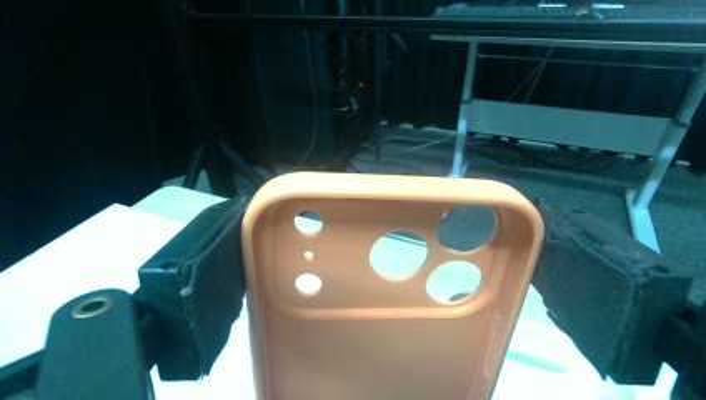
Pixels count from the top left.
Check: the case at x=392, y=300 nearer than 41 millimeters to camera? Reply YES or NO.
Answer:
NO
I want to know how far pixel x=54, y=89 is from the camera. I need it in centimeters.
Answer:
Maybe 101.9 centimeters.
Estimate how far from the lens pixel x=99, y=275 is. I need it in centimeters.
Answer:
Pixel x=99, y=275 sits about 43.9 centimeters away.
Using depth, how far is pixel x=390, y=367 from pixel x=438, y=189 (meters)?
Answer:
About 0.058 meters.
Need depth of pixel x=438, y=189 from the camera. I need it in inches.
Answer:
Roughly 3.1 inches.
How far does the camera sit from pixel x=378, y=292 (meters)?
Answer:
Looks like 0.095 meters.
